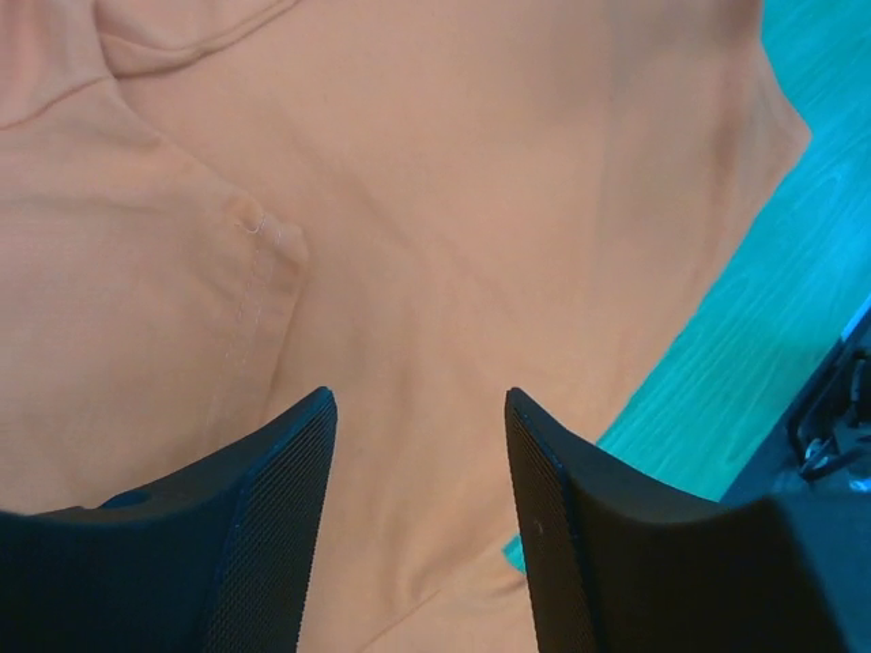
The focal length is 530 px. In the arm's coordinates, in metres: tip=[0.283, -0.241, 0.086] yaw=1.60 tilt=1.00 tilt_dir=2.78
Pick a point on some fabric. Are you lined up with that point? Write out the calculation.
Fabric: pixel (425, 207)
Going straight down, the gripper lands at: (331, 375)
Gap right in the image: about 0.042 m
Gap up in the image: about 0.071 m
Image right, in the arm's axes = (cos(yaw), sin(yaw)) = (cos(1.60), sin(1.60)) = (-0.029, 1.000)
Image up, in the arm's axes = (-sin(yaw), cos(yaw)) = (-1.000, -0.029)
Move = gap right * image right + gap up * image up = 0.042 * (-0.029, 1.000) + 0.071 * (-1.000, -0.029) = (-0.072, 0.040) m
Target = tip + move = (0.283, -0.241) + (-0.072, 0.040) = (0.211, -0.201) m
Distance to move = sqrt((-0.072)^2 + 0.040^2) = 0.082 m
Lined up (within 0.02 m)? 0.082 >= 0.02, so no
